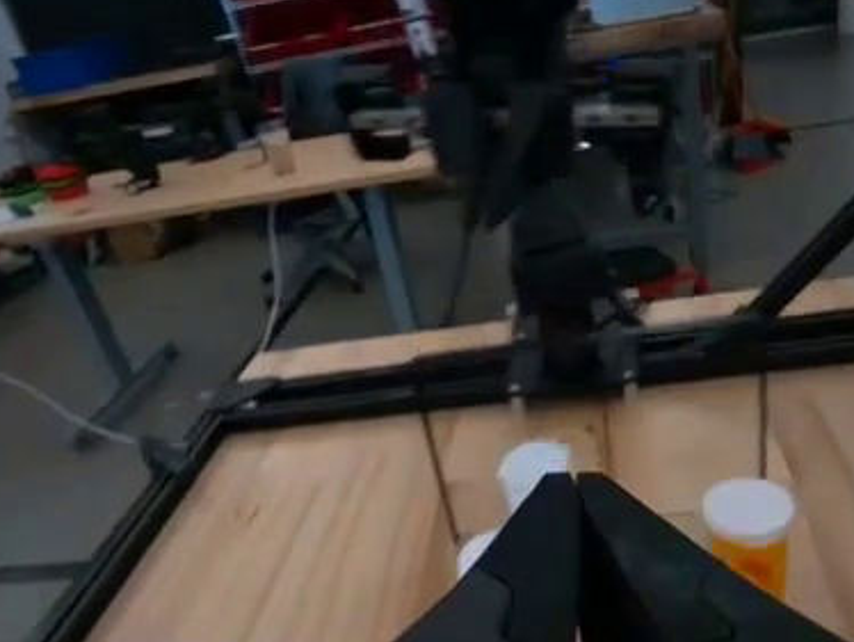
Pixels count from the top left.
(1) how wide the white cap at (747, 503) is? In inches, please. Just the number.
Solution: 1.7
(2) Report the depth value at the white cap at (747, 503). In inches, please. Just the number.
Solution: 15.2
